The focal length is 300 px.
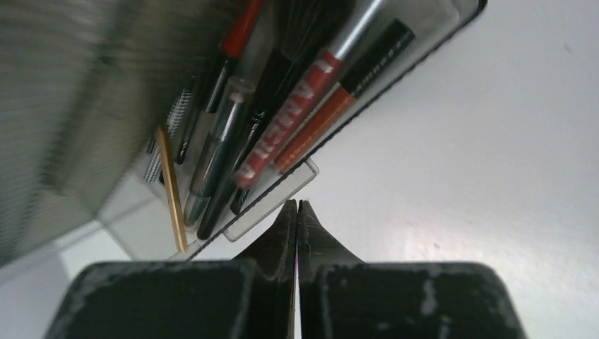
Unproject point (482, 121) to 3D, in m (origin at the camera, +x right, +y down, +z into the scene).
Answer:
(0.091, -0.025, 0.152)

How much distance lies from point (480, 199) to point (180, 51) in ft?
0.54

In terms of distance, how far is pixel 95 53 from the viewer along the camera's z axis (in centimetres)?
8.3

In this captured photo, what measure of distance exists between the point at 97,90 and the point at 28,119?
0.066ft

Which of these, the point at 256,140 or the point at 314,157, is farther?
the point at 314,157

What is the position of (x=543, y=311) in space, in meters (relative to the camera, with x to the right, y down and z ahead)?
(0.140, 0.082, 0.174)

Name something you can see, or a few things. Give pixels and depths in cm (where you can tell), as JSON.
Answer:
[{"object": "red lip tube", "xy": [289, 127], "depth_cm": 14.3}, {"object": "clear drawer", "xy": [439, 24]}]

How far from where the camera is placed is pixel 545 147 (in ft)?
0.48

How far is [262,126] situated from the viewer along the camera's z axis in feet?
0.49

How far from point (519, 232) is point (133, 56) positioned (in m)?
0.20

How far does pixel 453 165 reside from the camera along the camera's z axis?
0.16 m

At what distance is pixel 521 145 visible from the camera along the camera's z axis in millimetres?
149

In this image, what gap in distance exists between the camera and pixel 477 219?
0.17 metres

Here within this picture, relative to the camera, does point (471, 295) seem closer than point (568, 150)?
Yes

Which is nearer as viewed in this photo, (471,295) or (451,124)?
(471,295)

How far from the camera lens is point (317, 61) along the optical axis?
12.7cm

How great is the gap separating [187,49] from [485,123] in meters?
0.14

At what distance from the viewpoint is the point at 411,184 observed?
0.578ft
